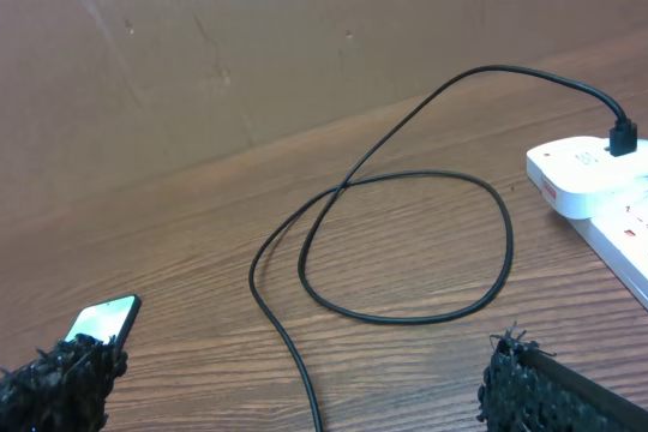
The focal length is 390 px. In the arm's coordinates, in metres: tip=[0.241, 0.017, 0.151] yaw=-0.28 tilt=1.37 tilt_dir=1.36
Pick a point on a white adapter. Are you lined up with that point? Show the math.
White adapter: at (625, 210)
Going straight down, the gripper lands: below the image
Offset right in the image: about 0.186 m
Offset up in the image: about 0.160 m
Image right, in the arm's axes = (cos(yaw), sin(yaw)) = (cos(-0.28), sin(-0.28)) = (0.961, -0.276)
Image up, in the arm's axes = (-sin(yaw), cos(yaw)) = (0.276, 0.961)
Move = offset right * image right + offset up * image up = 0.186 * (0.961, -0.276) + 0.160 * (0.276, 0.961) = (0.223, 0.102) m
Target = tip + move = (0.241, 0.017) + (0.223, 0.102) = (0.464, 0.119) m
Distance to move = sqrt(0.223^2 + 0.102^2) = 0.245 m
Lined up (within 0.02 m)? 0.245 >= 0.02, so no
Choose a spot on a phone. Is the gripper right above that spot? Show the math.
Phone: at (106, 318)
Going straight down, the gripper lands: below the image
Offset right in the image: about -0.272 m
Offset up in the image: about 0.202 m
Image right, in the arm's axes = (cos(yaw), sin(yaw)) = (cos(-0.28), sin(-0.28)) = (0.961, -0.276)
Image up, in the arm's axes = (-sin(yaw), cos(yaw)) = (0.276, 0.961)
Move = offset right * image right + offset up * image up = -0.272 * (0.961, -0.276) + 0.202 * (0.276, 0.961) = (-0.206, 0.269) m
Target = tip + move = (0.241, 0.017) + (-0.206, 0.269) = (0.035, 0.286) m
Distance to move = sqrt((-0.206)^2 + 0.269^2) = 0.339 m
Lined up (within 0.02 m)? 0.339 >= 0.02, so no
